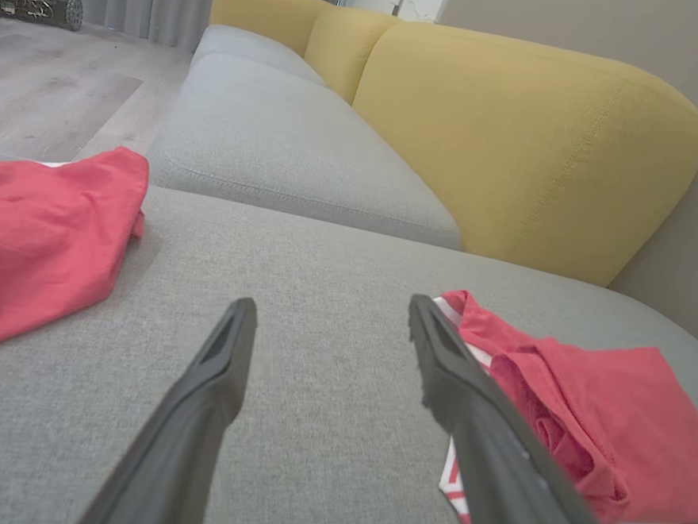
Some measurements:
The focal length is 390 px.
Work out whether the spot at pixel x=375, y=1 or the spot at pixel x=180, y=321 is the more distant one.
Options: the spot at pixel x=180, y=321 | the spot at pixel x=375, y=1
the spot at pixel x=375, y=1
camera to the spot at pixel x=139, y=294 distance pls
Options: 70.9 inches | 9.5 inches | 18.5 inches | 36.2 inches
9.5 inches
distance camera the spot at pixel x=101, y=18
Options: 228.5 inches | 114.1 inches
114.1 inches
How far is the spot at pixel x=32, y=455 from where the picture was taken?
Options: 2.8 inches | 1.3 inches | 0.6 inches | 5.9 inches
5.9 inches
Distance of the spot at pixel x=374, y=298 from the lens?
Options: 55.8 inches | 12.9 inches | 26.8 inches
12.9 inches
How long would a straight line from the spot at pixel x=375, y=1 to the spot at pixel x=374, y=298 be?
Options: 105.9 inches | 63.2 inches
105.9 inches
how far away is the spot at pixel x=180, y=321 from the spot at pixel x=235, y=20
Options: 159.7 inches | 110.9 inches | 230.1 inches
110.9 inches
